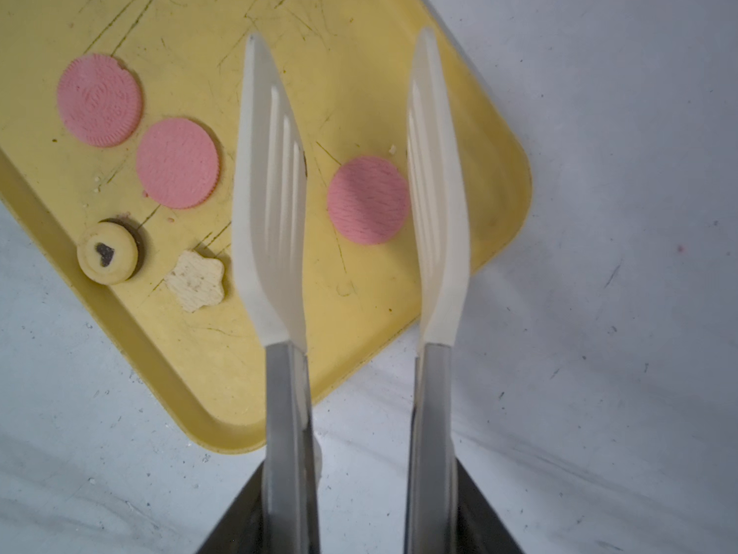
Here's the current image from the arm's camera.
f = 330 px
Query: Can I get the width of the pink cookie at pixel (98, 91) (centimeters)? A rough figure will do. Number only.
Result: 5
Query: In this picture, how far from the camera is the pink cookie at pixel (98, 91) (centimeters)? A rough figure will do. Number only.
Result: 17
